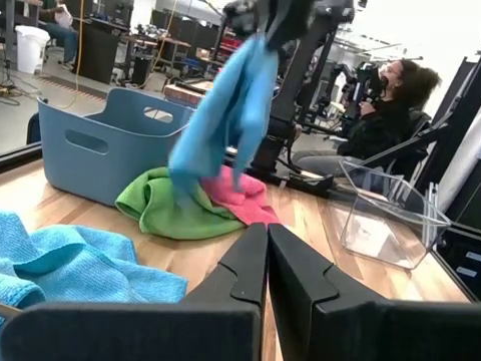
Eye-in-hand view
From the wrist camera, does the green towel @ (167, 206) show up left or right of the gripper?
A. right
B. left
B.

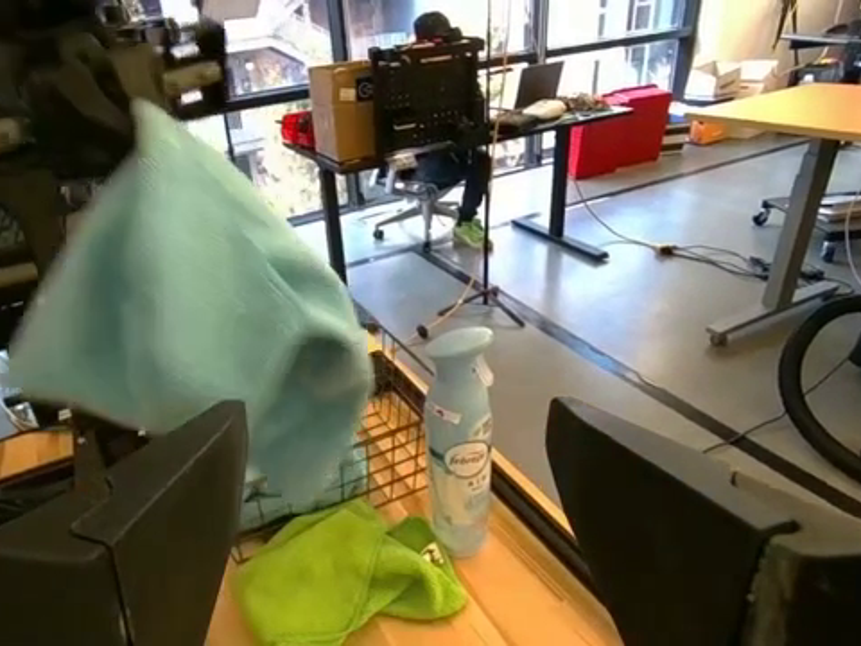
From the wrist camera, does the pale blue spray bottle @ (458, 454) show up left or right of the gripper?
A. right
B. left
A.

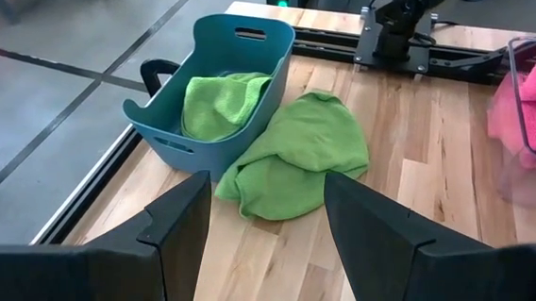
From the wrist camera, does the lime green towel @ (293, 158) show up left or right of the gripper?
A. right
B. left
A.

